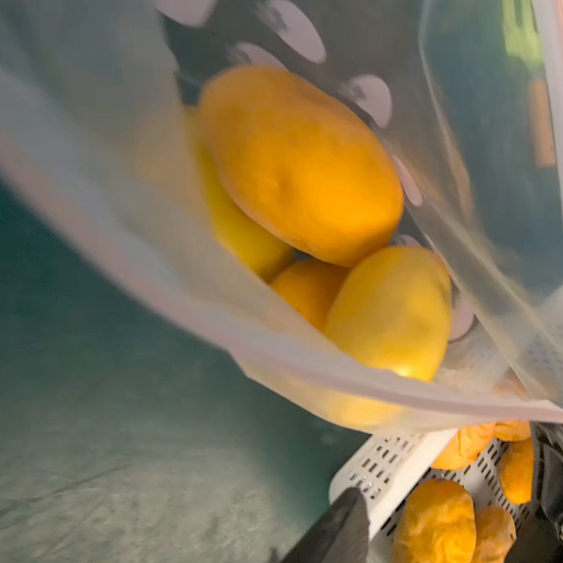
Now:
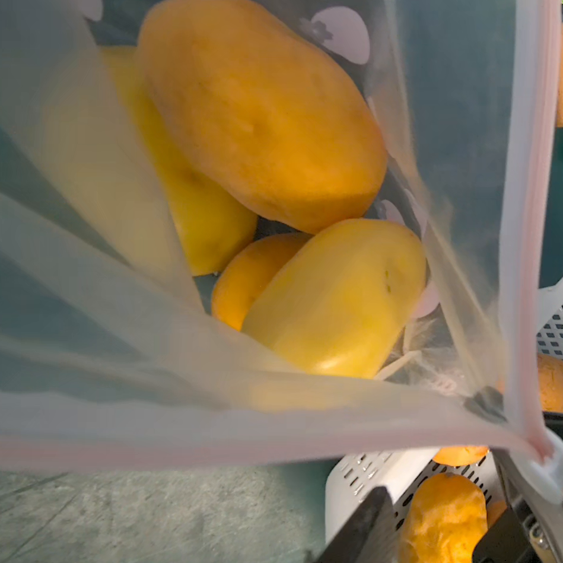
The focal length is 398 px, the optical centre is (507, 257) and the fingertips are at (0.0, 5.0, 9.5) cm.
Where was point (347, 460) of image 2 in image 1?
[349, 466]
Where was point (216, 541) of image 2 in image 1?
[228, 543]
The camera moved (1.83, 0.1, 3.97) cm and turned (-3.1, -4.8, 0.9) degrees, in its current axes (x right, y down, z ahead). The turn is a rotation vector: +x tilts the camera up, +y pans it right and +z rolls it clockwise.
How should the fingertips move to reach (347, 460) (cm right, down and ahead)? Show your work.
Same point in image 1: (349, 466)
Lens distortion: small
Corrected for the turn = (349, 466) rotated by (3.1, 4.8, -0.9) degrees = (393, 436)
Shift in x = 393 − 347 = 46 px
Pixels from centre = 393 − 507 = -114 px
Depth = (focal length × move right − pixels from centre × move ahead) ÷ shift = (398 × 1.83 − (-114) × 3.97) ÷ 46 = (728.34 − (-452.58)) ÷ 46 = 1180.92 ÷ 46 = 25.7 cm
Right of the camera ≈ -10.3 cm
Down from the camera ≈ 12.1 cm
From the fingertips = (right, down, depth) − fingertips = (-10.3, 12.1, 25.7) − (0.0, 5.0, 9.5) = (-10.3, 7.1, 16.2) cm
Between the fingers? no
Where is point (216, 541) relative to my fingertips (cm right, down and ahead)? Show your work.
Same point in image 1: (228, 543)
Lens distortion: small
Corrected for the turn = (228, 543) rotated by (3.1, 4.8, -0.9) degrees = (288, 502)
Shift in x = 288 − 216 = 72 px
Pixels from centre = 288 − 507 = -219 px
Depth = (focal length × move right − pixels from centre × move ahead) ÷ shift = (398 × 1.83 − (-219) × 3.97) ÷ 72 = (728.34 − (-869.43)) ÷ 72 = 1597.77 ÷ 72 = 22.2 cm
Right of the camera ≈ -16.3 cm
Down from the camera ≈ 14.8 cm
From the fingertips = (right, down, depth) − fingertips = (-16.3, 14.8, 22.2) − (0.0, 5.0, 9.5) = (-16.3, 9.8, 12.7) cm
Between the fingers? no
